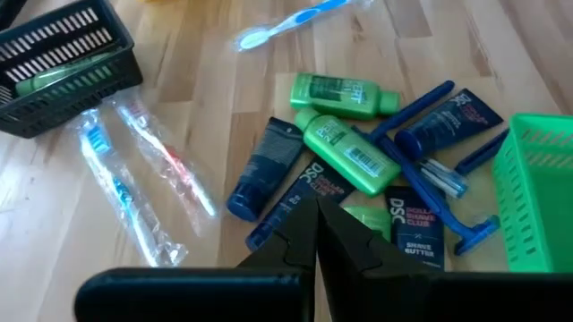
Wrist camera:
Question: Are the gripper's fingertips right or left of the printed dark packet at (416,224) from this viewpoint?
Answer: Left.

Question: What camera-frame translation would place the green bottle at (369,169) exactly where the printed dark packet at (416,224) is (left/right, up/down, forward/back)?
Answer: Right 31 mm / down 40 mm / back 12 mm.

